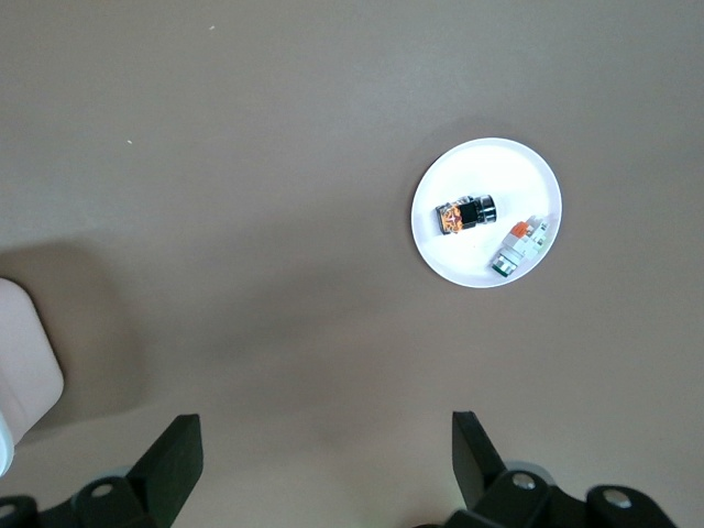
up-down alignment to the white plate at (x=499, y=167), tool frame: 5.4 in up
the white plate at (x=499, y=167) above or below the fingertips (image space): Above
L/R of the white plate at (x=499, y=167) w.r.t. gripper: Right
